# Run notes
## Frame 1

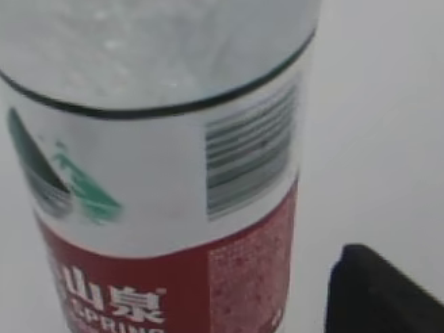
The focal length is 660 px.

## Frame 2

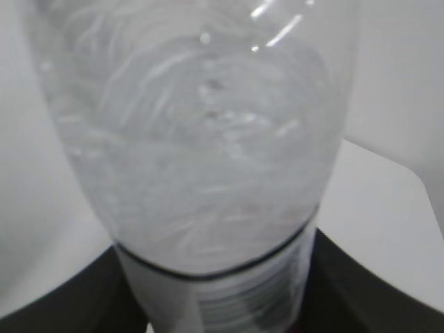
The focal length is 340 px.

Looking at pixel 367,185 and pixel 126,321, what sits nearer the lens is pixel 126,321.
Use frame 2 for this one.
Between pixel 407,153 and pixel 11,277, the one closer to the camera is pixel 11,277.
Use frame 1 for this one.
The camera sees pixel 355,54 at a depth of 0.311 metres.
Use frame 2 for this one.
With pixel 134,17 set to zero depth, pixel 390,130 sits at 0.165 metres.
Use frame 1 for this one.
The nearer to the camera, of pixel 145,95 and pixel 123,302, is pixel 145,95.
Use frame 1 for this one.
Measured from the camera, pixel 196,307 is 0.145 metres away.
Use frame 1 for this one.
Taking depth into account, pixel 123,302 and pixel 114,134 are 0.048 metres apart.
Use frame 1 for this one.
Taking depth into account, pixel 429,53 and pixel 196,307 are 0.210 metres apart.
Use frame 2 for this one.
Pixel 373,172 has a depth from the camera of 0.491 metres.
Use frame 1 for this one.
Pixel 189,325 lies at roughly 0.149 metres from the camera.
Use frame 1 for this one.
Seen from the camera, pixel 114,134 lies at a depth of 0.108 metres.
